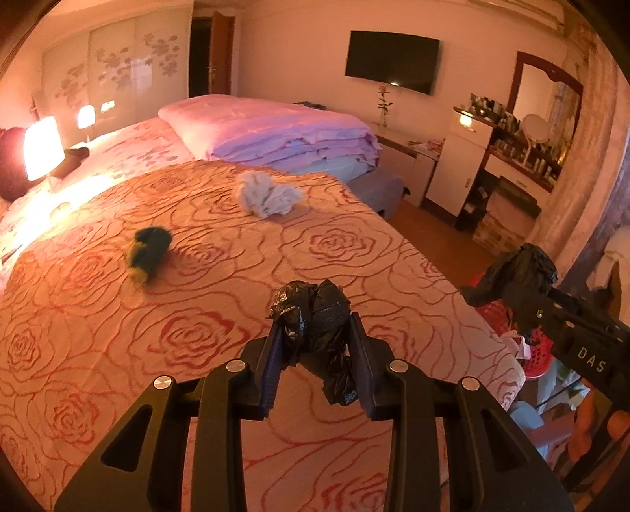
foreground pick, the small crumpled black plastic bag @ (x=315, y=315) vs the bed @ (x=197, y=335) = small crumpled black plastic bag
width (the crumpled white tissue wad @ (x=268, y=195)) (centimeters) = 4.7
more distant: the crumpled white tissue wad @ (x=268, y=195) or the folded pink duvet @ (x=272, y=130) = folded pink duvet
